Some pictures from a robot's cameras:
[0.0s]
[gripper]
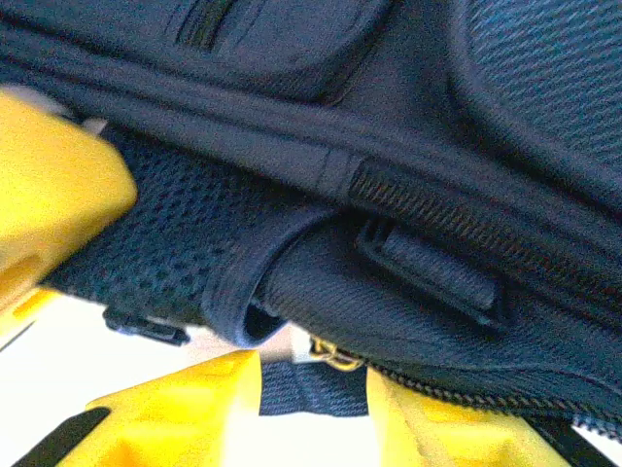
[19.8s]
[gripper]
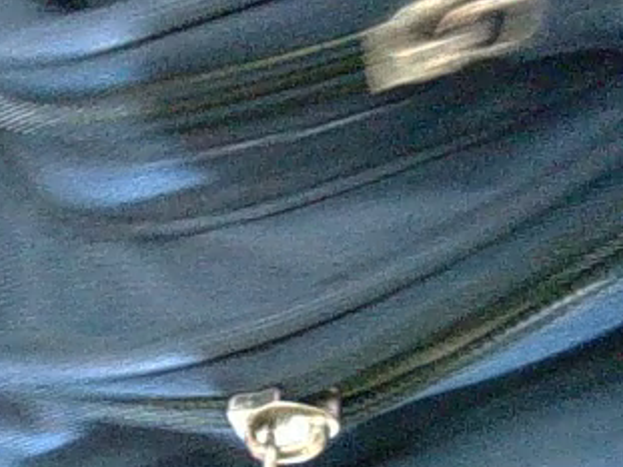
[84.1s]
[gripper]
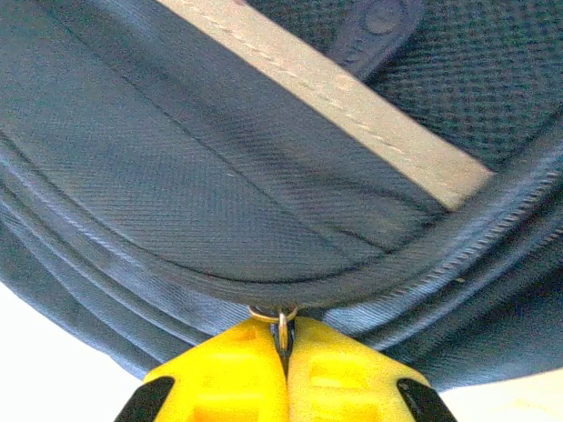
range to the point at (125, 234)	3.2 inches
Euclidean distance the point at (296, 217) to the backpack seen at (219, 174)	0.8 inches
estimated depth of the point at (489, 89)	2.6 inches
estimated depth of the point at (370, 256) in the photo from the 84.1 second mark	2.8 inches
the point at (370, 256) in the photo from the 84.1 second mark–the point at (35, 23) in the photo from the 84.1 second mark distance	4.2 inches
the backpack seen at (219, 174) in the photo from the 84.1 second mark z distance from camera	3.1 inches
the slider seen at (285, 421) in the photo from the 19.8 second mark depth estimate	4.1 inches
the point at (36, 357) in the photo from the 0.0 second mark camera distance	8.4 inches
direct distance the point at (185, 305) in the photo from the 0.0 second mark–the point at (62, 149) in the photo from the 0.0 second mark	1.5 inches
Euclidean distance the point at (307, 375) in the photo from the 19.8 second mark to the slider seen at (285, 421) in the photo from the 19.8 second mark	0.3 inches
